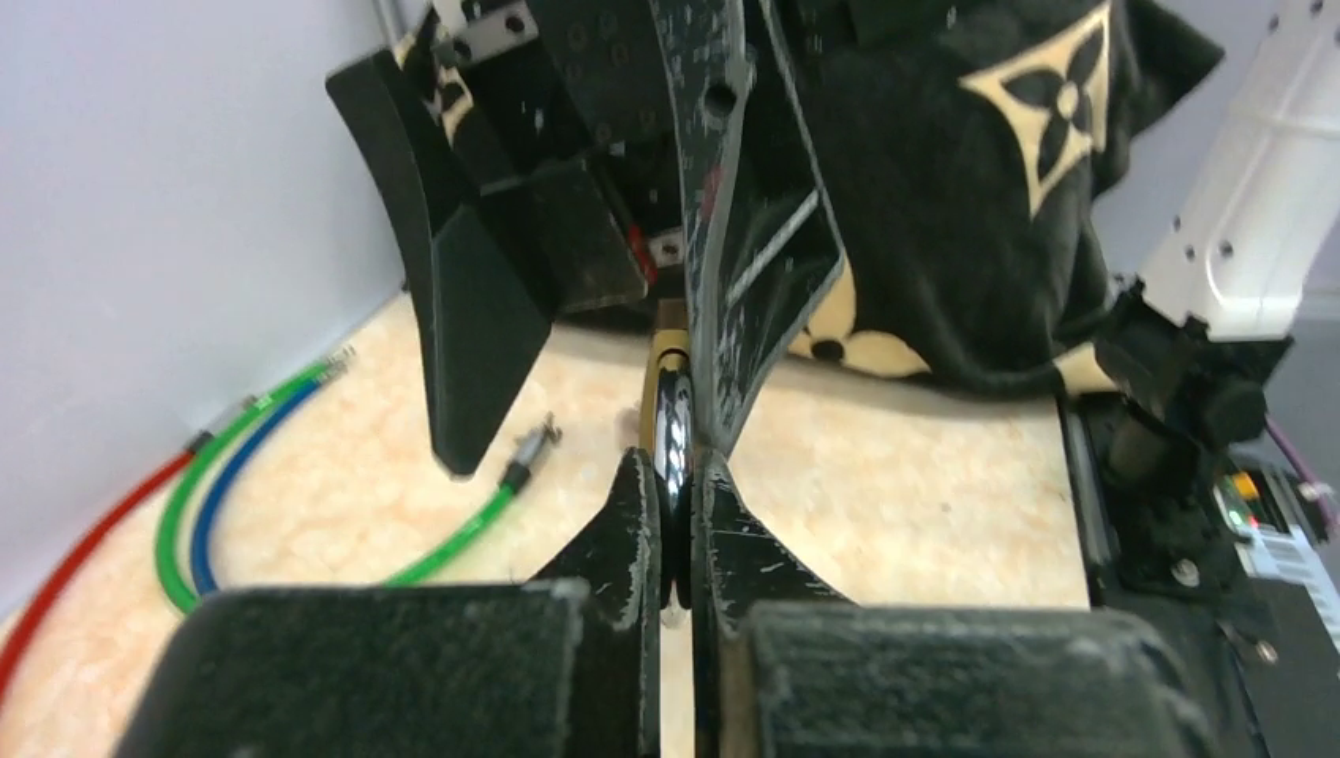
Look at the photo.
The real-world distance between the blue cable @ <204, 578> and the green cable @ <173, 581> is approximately 1.4 inches.
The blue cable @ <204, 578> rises 0.7 inches from the table.
